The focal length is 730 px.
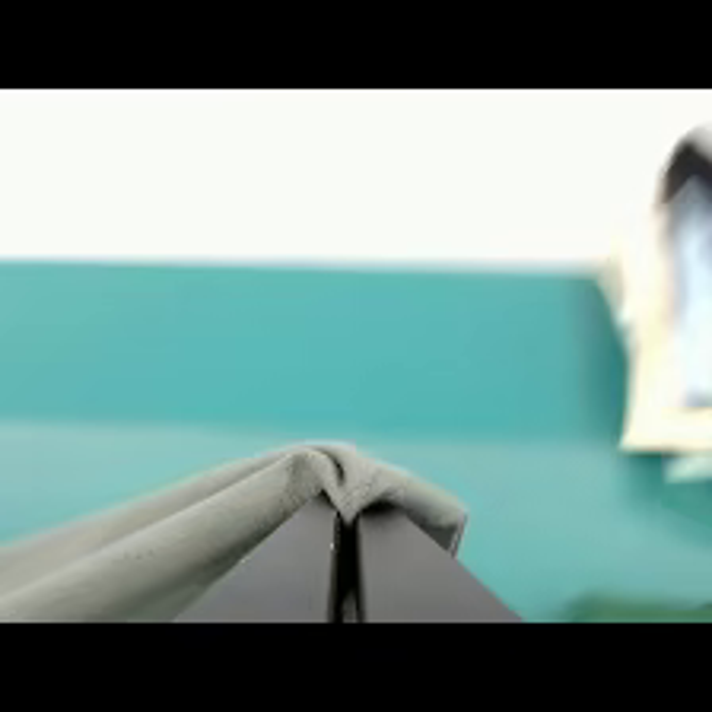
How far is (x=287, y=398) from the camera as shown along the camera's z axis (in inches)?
34.55

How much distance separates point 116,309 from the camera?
98.7 cm

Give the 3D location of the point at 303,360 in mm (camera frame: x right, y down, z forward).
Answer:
(-7, -44, 918)

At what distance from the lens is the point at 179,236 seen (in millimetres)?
1016

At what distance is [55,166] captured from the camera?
980 mm

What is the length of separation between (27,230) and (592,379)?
2.565 ft

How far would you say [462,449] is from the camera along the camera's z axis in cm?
83.1

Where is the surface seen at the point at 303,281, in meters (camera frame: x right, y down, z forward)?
(-0.008, -0.159, 1.014)

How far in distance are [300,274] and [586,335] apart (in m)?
0.39

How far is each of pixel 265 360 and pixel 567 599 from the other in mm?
443

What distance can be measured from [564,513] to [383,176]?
48.8 cm

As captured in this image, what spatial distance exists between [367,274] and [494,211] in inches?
7.46

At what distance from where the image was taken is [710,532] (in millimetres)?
754

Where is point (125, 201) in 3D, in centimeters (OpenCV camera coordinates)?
(-25.1, -26.6, 99.8)

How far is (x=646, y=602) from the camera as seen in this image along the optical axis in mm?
706

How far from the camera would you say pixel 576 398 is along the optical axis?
873mm

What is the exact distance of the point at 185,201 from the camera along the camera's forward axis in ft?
3.26

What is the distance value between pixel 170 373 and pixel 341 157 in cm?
36.0
